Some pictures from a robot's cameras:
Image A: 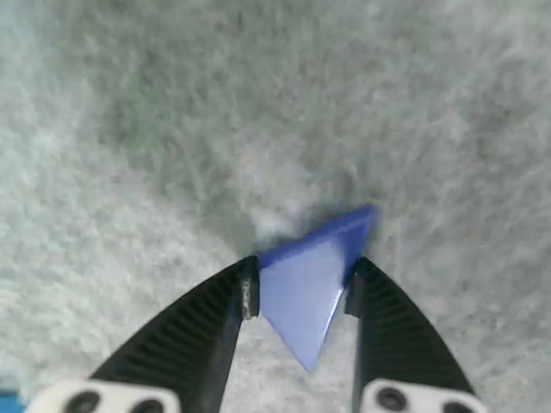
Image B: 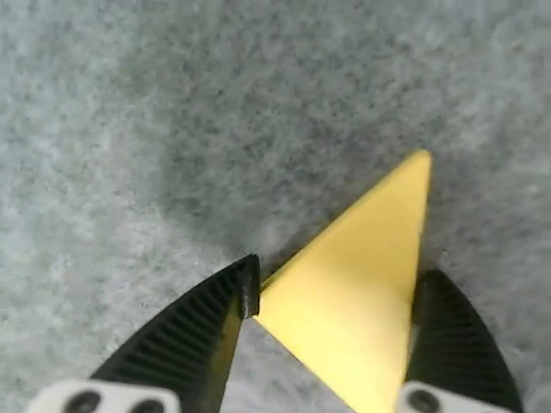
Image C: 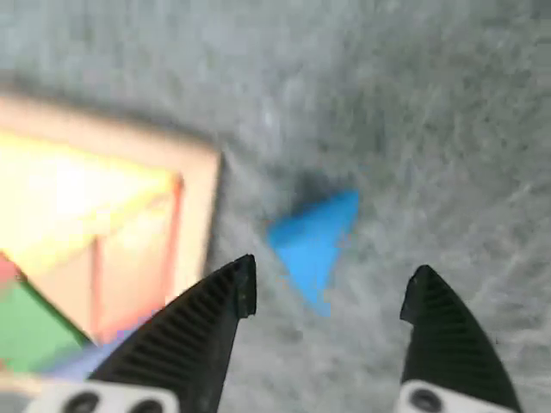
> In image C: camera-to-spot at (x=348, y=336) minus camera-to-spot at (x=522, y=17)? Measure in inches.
1.9
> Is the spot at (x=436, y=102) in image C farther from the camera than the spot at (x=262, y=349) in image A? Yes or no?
No.
